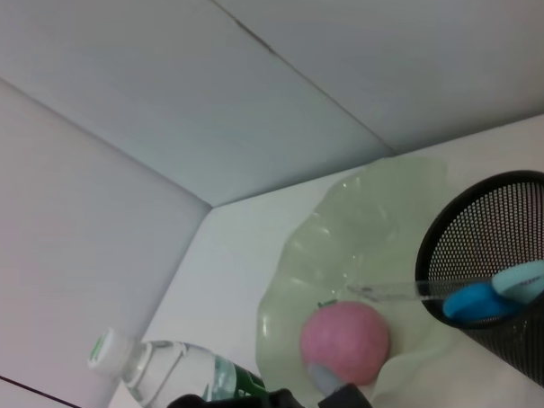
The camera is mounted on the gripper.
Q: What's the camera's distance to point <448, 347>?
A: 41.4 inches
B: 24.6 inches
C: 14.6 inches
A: C
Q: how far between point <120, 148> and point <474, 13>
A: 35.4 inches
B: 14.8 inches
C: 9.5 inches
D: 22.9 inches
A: D
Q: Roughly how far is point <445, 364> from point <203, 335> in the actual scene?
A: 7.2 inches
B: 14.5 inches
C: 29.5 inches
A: B
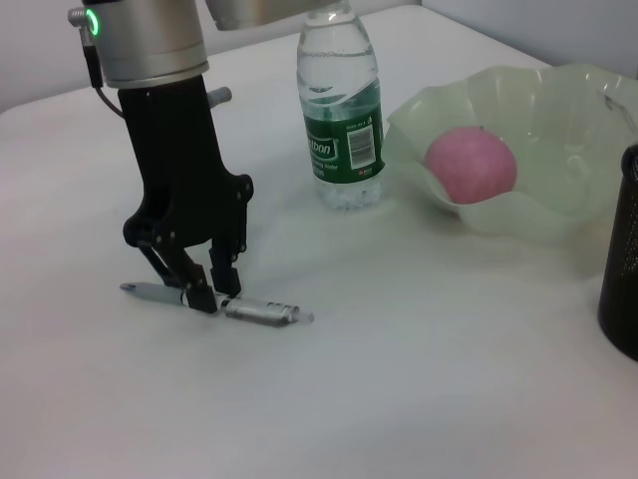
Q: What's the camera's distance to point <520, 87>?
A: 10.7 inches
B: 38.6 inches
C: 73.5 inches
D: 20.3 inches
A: D
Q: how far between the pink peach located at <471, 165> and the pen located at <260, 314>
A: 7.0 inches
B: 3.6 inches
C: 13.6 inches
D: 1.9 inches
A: A
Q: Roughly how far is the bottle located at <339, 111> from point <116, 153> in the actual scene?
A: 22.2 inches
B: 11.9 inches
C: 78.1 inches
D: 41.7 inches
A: B
